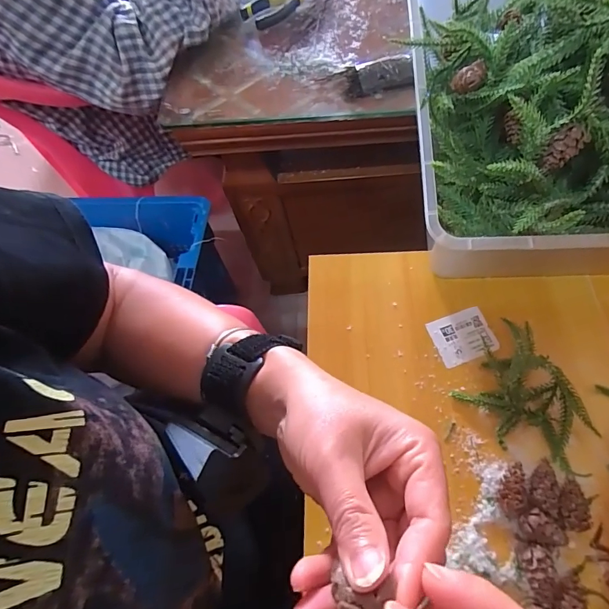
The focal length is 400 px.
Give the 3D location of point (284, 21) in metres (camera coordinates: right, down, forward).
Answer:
(-0.027, -0.441, 0.599)

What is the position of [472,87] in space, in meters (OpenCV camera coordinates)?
(0.133, -0.171, 0.287)

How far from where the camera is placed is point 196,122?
1.744 ft

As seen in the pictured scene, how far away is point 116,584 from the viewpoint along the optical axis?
0.200 m

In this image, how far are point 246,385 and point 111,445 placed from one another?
71mm

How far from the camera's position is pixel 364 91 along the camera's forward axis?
0.502m

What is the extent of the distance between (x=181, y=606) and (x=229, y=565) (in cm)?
15.5

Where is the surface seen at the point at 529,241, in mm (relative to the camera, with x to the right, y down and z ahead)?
(162, -46, 265)

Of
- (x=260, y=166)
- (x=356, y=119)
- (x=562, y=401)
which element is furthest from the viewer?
(x=260, y=166)

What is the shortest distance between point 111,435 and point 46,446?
0.029 meters

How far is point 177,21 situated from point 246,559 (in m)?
0.648

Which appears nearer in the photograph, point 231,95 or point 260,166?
point 231,95

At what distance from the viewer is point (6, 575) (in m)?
0.181

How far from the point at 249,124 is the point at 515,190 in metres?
0.359

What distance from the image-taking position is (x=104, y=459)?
20.9 cm

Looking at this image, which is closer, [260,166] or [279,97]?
[279,97]

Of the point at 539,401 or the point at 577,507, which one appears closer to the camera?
the point at 577,507

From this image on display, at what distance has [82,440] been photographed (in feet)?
0.667

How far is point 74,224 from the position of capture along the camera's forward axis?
0.291m

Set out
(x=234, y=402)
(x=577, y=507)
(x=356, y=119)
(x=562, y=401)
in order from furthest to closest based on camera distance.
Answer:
(x=356, y=119) > (x=562, y=401) > (x=577, y=507) > (x=234, y=402)

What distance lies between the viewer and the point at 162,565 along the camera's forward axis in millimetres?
223

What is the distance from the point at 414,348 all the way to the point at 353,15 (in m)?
0.537

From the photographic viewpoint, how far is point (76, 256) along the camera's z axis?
0.280m
